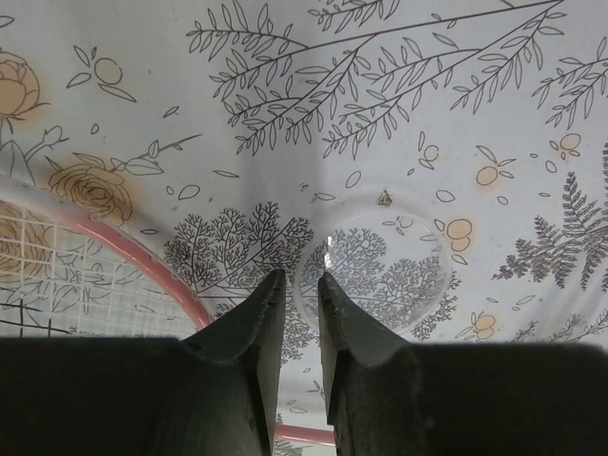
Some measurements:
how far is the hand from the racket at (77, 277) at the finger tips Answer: 87 mm
